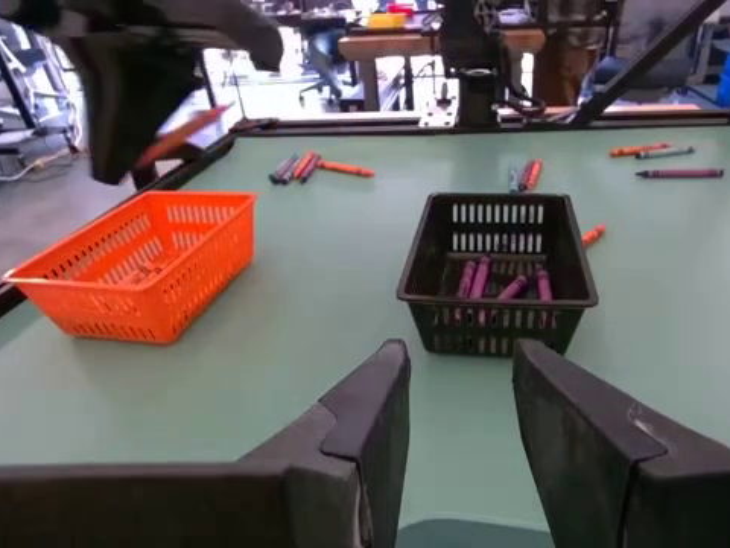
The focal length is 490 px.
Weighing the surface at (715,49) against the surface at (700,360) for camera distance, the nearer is the surface at (700,360).
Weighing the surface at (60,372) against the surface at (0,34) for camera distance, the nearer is the surface at (60,372).
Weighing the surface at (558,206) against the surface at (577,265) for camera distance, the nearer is the surface at (577,265).
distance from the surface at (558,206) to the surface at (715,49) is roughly 337.0 centimetres
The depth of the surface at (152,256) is 46.0 centimetres.
